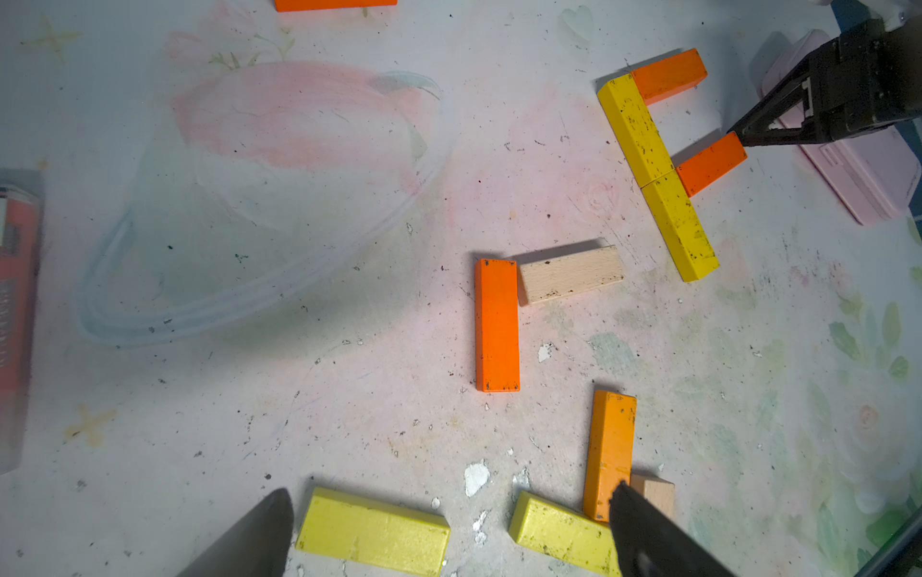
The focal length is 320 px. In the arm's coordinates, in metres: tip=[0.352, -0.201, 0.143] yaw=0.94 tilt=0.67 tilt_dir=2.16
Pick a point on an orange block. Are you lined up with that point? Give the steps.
Orange block: pixel (494, 273)
Going straight down, the gripper lands at: (401, 414)
Gap right in the image ≈ 0.062 m
Gap up in the image ≈ 0.091 m
Image right, in the arm's axes = (cos(yaw), sin(yaw)) = (cos(0.94), sin(0.94)) = (0.590, 0.808)
Image up, in the arm's axes = (-sin(yaw), cos(yaw)) = (-0.808, 0.590)
Move = gap right · image right + gap up · image up = 0.062 · (0.590, 0.808) + 0.091 · (-0.808, 0.590) = (-0.037, 0.104) m
Goal = tip + move = (0.352, -0.201) + (-0.037, 0.104) = (0.315, -0.097) m
Length of the move = √((-0.037)² + 0.104²) = 0.110 m
Lined up (within 0.02 m)? 0.110 ≥ 0.02, so no
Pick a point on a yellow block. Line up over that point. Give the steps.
Yellow block: pixel (353, 527)
Going straight down, the gripper lands at: (401, 414)
Gap right in the image ≈ -0.028 m
Gap up in the image ≈ -0.059 m
Image right, in the arm's axes = (cos(yaw), sin(yaw)) = (cos(0.94), sin(0.94)) = (0.590, 0.808)
Image up, in the arm's axes = (-sin(yaw), cos(yaw)) = (-0.808, 0.590)
Move = gap right · image right + gap up · image up = -0.028 · (0.590, 0.808) + (-0.059) · (-0.808, 0.590) = (0.031, -0.057) m
Goal = tip + move = (0.352, -0.201) + (0.031, -0.057) = (0.383, -0.258) m
Length of the move = √(0.031² + (-0.057)²) = 0.065 m
Already lined up (within 0.02 m)? 0.065 ≥ 0.02, so no
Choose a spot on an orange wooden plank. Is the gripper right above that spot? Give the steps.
Orange wooden plank: pixel (673, 75)
Going straight down, the gripper lands at: (401, 414)
Gap right in the image ≈ 0.236 m
Gap up in the image ≈ 0.273 m
Image right, in the arm's axes = (cos(yaw), sin(yaw)) = (cos(0.94), sin(0.94)) = (0.590, 0.808)
Image up, in the arm's axes = (-sin(yaw), cos(yaw)) = (-0.808, 0.590)
Move = gap right · image right + gap up · image up = 0.236 · (0.590, 0.808) + 0.273 · (-0.808, 0.590) = (-0.081, 0.352) m
Goal = tip + move = (0.352, -0.201) + (-0.081, 0.352) = (0.271, 0.151) m
Length of the move = √((-0.081)² + 0.352²) = 0.361 m
Lined up (within 0.02 m)? 0.361 ≥ 0.02, so no
